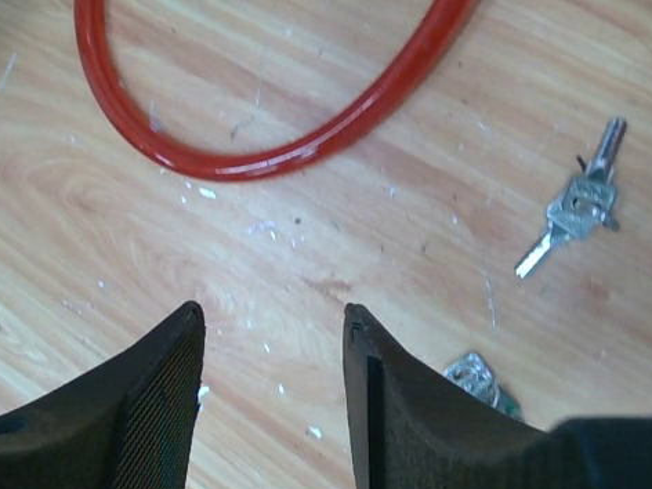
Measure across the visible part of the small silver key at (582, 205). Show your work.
Real size ≈ 2.5 cm
Edge pixels: (562, 192), (617, 229)
Size in pixels = √((617 - 562)² + (229 - 192)²) = 66 px
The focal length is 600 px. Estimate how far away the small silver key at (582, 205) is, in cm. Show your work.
Depth = focal length · real size / size in pixels = 600 · 2.5 / 66 = 22.7 cm
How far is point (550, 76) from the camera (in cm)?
23.6
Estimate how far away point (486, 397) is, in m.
0.25
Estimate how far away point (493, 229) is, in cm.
24.9
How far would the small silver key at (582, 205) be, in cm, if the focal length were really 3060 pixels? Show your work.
Depth = focal length · real size / size in pixels = 3060 · 2.5 / 66 = 115.9 cm
